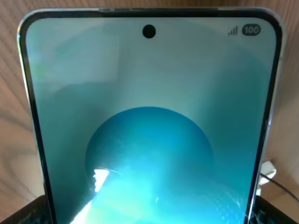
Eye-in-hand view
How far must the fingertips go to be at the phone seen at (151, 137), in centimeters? Approximately 3.4 centimeters
